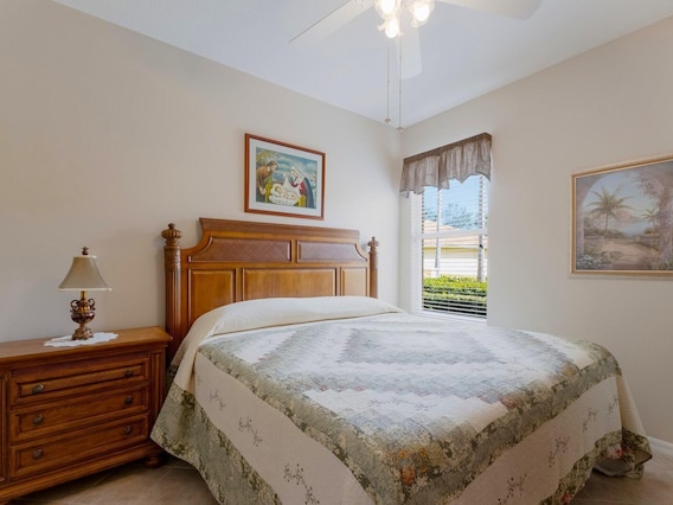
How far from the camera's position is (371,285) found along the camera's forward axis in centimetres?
346

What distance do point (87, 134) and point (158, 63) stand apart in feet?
2.30

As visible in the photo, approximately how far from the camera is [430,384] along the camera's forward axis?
49.6 inches

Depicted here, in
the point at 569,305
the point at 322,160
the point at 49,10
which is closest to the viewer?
the point at 49,10

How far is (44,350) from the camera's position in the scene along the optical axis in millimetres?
1672

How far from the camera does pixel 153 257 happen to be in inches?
92.0

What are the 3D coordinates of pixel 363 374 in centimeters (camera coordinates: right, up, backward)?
(11, -49, -138)

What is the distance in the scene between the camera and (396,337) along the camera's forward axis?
6.64 ft

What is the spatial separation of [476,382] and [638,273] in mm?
1756

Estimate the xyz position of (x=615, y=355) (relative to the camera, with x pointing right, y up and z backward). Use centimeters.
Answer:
(191, -70, -232)

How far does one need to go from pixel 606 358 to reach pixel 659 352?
82 centimetres

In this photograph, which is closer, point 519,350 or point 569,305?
point 519,350

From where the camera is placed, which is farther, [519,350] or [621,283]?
[621,283]

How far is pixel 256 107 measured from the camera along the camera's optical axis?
2.82m

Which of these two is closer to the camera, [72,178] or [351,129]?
[72,178]

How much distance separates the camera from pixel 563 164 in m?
2.58

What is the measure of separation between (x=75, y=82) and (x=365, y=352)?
7.71 ft

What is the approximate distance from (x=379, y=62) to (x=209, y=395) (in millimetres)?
2505

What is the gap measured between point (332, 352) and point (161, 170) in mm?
1746

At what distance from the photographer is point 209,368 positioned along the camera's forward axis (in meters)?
1.74

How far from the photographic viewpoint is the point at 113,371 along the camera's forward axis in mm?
1834

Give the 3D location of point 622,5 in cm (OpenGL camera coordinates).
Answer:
(169, 146, -201)

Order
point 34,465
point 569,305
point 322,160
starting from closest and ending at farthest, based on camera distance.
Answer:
1. point 34,465
2. point 569,305
3. point 322,160
